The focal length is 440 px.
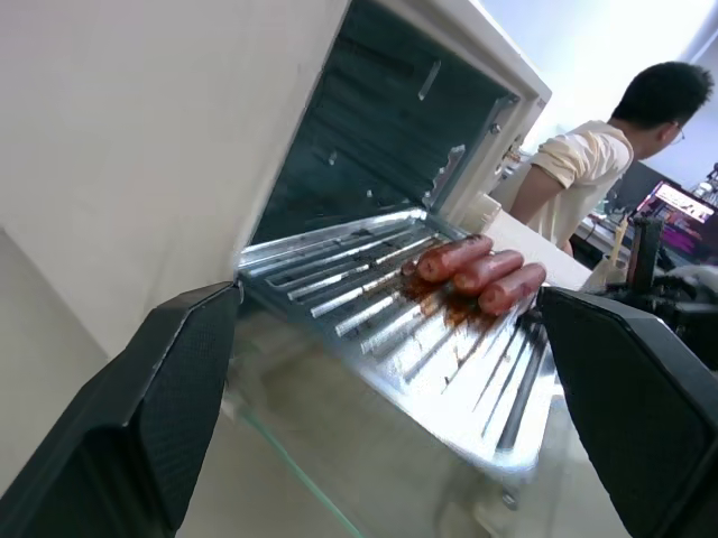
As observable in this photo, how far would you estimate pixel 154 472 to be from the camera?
6.1 cm

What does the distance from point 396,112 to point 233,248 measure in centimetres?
28.5

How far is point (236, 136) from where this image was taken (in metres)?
0.134

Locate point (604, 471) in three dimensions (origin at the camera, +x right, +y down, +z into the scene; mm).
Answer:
(42, 35, 75)

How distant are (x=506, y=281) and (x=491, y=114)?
16.1cm

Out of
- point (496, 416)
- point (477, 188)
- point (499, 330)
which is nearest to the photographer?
point (496, 416)

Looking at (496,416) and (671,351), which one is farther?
(496,416)

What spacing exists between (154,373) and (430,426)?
0.111 metres

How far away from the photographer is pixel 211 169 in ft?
0.463

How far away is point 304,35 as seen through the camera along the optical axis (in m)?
0.119

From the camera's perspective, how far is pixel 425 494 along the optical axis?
226 mm

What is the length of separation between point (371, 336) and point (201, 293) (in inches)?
4.48

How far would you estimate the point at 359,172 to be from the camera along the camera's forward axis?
421 millimetres

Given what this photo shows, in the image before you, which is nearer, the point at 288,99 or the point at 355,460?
the point at 288,99

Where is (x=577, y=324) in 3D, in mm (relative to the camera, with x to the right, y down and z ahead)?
(43, 11, 87)

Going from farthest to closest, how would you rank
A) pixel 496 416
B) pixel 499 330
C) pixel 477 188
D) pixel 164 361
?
1. pixel 477 188
2. pixel 499 330
3. pixel 496 416
4. pixel 164 361

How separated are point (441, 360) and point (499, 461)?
0.187ft

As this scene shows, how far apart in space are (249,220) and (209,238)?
0.058ft

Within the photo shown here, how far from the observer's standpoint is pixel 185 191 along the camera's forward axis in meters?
0.147

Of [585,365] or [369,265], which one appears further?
[369,265]

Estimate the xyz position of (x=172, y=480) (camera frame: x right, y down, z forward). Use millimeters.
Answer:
(-28, 32, 66)

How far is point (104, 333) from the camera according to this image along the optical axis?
195 millimetres

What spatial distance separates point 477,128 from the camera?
36.8cm
